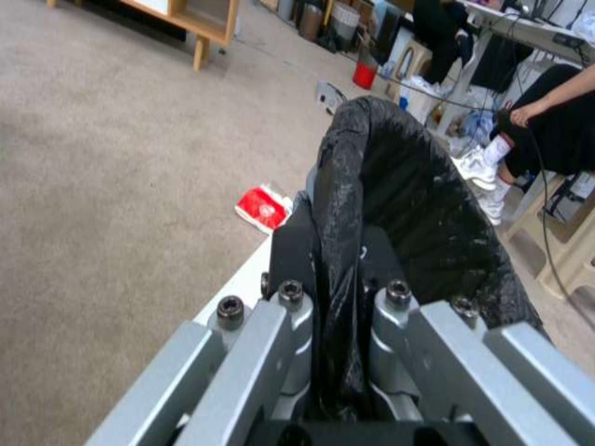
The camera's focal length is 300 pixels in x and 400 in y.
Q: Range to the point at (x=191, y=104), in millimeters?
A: approx. 1285 millimeters
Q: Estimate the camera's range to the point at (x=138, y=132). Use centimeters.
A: approx. 101.3 centimeters
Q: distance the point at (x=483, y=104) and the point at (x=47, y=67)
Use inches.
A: approx. 135.0 inches
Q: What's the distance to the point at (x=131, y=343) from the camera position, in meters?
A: approx. 0.559 meters
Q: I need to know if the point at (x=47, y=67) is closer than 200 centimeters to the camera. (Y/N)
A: Y
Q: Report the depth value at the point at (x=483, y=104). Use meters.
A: approx. 3.028 meters
